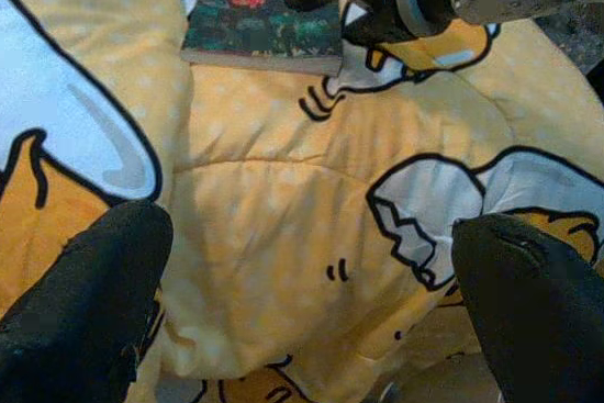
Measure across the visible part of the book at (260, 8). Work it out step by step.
Real size ≈ 13.9 cm
Edge pixels: (197, 3), (338, 15)
Size in the image = √((338 − 197)² + (15 − 3)²) = 142 px
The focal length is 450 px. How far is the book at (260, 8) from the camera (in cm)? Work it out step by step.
Depth = focal length × real size ÷ size in the image = 450 × 13.9 ÷ 142 = 44.0 cm
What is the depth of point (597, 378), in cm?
6.1
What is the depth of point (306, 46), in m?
0.396
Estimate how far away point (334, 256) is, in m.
0.365
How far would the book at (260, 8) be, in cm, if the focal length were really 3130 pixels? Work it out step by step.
Depth = focal length × real size ÷ size in the image = 3130 × 13.9 ÷ 142 = 306.4 cm
